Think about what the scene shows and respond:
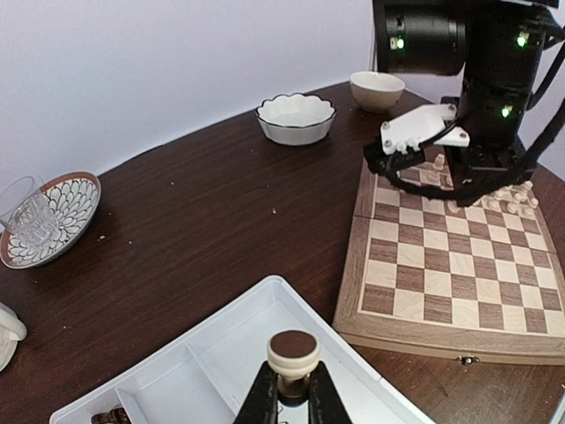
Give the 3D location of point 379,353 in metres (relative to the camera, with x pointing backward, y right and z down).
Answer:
(-0.253, 0.083, 0.125)

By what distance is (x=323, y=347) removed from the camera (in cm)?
25.6

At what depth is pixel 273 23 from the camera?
1.759ft

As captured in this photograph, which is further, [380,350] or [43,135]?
[43,135]

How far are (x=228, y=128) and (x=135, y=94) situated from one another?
0.194 metres

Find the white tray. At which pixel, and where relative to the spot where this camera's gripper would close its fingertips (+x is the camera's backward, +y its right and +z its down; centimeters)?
(221,353), offset (-16.3, -6.7, 7.2)

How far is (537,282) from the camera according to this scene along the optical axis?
0.850ft

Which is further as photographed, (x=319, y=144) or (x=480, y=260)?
(x=319, y=144)

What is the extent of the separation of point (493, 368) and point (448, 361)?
54 mm

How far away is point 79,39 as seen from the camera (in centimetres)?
34.1

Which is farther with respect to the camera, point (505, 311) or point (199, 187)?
point (199, 187)

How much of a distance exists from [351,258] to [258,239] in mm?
117

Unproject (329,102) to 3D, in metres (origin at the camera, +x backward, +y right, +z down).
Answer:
(-0.513, 0.071, -0.216)

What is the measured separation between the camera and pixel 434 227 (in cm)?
32.4

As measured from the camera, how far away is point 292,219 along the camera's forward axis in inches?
14.86

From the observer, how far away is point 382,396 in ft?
0.682

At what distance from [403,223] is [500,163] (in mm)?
150

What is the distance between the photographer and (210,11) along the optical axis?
45.1cm
